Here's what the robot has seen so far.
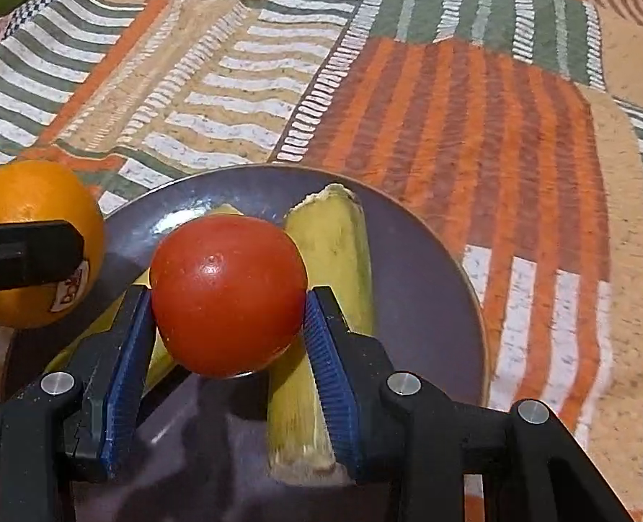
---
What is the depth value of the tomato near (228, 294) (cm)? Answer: 10.6
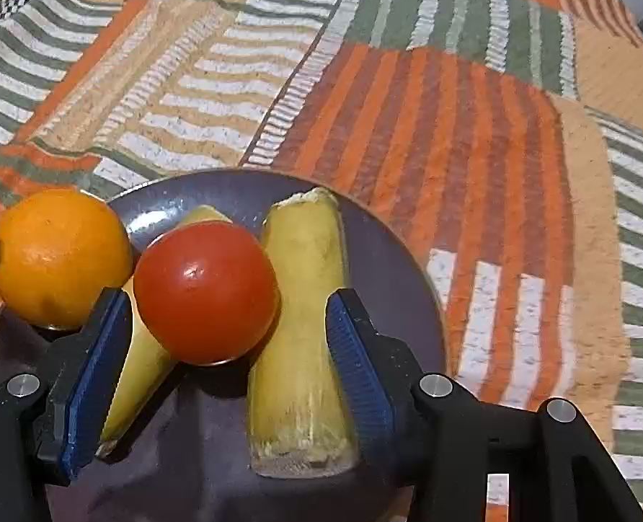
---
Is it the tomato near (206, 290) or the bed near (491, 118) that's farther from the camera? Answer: bed
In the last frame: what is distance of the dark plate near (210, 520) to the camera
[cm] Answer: 13.7
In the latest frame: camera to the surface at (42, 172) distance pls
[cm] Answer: 23.8
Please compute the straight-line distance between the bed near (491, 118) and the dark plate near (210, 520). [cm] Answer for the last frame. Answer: 25.7
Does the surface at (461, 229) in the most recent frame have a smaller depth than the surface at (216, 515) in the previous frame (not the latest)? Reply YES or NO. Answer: NO.
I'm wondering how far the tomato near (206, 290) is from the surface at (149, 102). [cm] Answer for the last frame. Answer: 19.0
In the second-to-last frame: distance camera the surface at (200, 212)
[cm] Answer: 20.6
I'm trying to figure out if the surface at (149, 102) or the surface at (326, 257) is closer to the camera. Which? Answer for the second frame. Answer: surface at (326, 257)
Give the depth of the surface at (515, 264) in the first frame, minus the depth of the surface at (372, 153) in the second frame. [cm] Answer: -5.2
